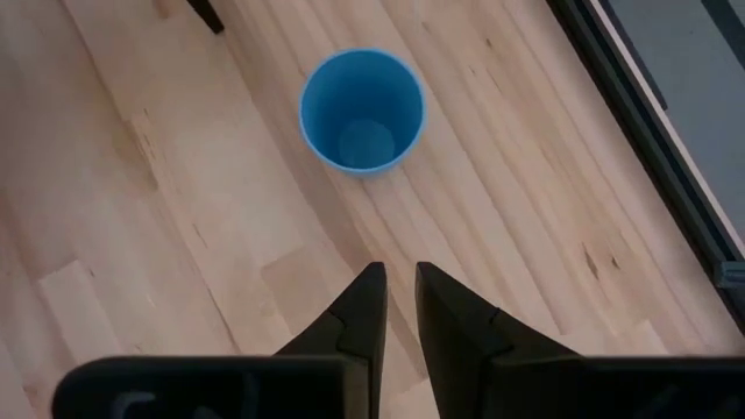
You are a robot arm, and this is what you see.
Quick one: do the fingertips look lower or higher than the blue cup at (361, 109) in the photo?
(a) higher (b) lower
(b)
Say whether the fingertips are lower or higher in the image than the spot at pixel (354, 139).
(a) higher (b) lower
(b)
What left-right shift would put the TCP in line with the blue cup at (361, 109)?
left 1.7 centimetres
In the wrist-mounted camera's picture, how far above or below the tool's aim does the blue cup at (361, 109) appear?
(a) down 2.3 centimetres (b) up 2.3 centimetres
(b)
